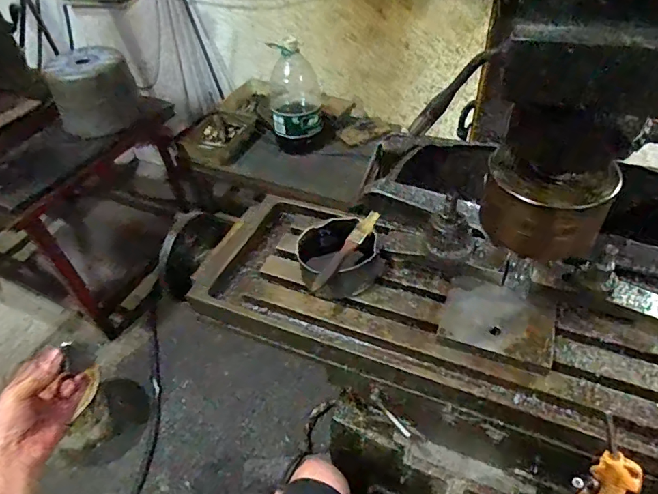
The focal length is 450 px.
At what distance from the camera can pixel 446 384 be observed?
52.6 cm

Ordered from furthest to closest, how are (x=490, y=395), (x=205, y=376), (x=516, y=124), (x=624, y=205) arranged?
(x=205, y=376) → (x=624, y=205) → (x=490, y=395) → (x=516, y=124)

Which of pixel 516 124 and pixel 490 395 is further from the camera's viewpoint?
pixel 490 395

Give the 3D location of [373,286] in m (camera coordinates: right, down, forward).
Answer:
(0.062, 0.054, 0.624)

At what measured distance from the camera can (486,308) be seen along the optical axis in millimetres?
561

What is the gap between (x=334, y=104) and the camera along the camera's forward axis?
5.698ft

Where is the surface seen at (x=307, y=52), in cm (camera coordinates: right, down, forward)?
(-8.6, -77.9, 181.0)

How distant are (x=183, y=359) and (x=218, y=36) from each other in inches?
55.52

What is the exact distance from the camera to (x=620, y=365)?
0.514 metres

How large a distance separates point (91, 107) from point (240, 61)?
91.1 centimetres

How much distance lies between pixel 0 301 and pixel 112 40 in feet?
3.903

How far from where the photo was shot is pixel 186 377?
1526mm

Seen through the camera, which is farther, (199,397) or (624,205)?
(199,397)

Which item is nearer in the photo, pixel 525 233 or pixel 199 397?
pixel 525 233

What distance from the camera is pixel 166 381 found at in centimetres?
150.4

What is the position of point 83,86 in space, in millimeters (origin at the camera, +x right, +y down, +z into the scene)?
(-724, -472, 1331)

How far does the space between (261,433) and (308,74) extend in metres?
1.214

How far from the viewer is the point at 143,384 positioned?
152.6 centimetres

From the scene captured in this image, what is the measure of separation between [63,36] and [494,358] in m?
2.550

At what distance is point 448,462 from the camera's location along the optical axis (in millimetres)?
611

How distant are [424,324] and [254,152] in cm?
123.3

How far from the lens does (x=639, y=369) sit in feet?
1.667

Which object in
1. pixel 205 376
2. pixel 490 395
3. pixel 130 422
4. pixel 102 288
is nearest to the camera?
pixel 490 395
